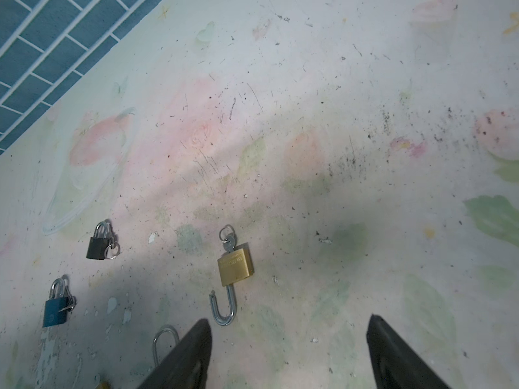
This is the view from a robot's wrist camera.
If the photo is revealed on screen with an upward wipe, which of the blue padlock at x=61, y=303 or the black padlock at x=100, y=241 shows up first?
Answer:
the blue padlock
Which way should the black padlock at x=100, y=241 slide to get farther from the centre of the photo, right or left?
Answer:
left
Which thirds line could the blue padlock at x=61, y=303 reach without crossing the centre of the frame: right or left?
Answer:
left
